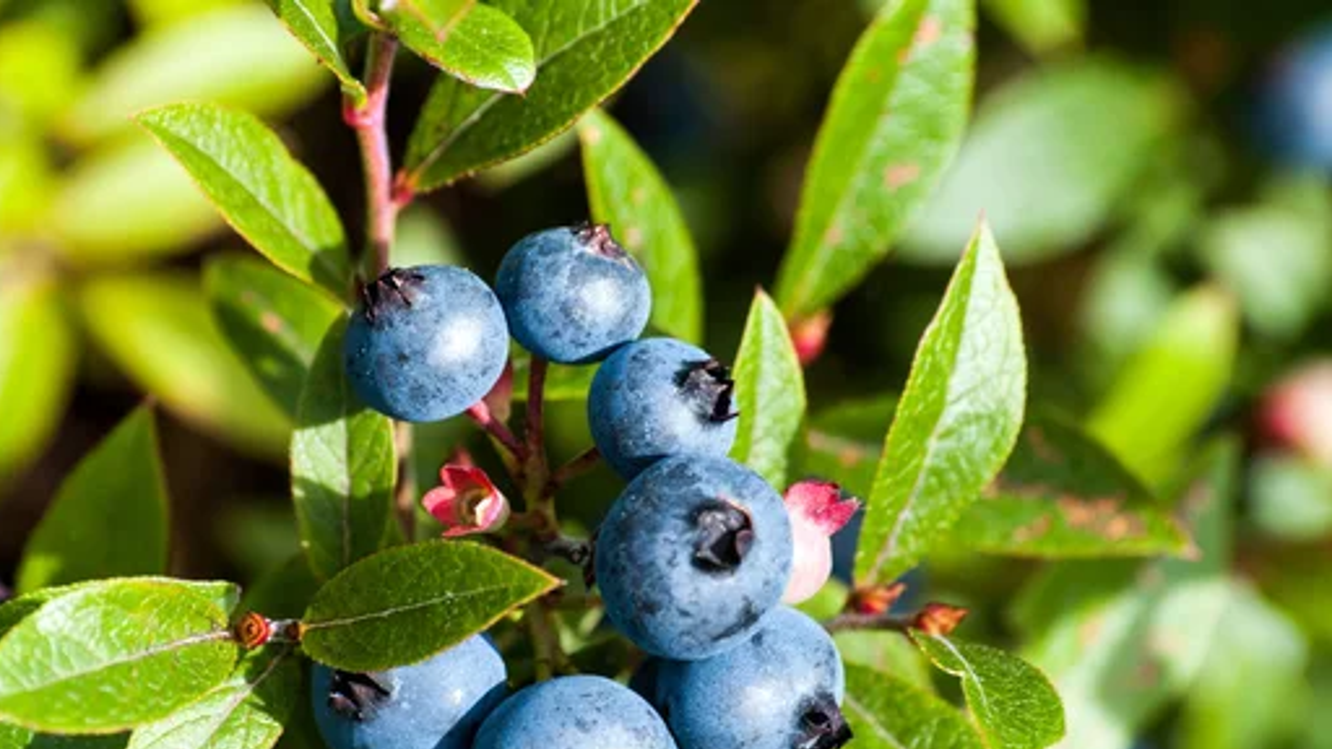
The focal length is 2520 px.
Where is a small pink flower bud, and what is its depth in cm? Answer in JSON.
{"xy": [812, 534], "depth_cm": 12.0}
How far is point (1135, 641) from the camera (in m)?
0.164
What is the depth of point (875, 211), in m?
0.151
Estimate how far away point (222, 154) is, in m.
0.123
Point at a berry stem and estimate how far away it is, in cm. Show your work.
Location: (375, 154)
Edge pixels: (375, 32), (378, 274)
Apparent size = √((378 − 375)² + (274 − 32)²) = 242 px
Real size ≈ 1.2 cm
Depth = focal length × real size ÷ apparent size = 2520 × 1.2 ÷ 242 = 12.5 cm
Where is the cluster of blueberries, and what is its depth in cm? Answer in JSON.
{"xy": [643, 578], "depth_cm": 10.9}
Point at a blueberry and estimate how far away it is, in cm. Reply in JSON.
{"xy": [568, 745], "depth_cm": 10.9}
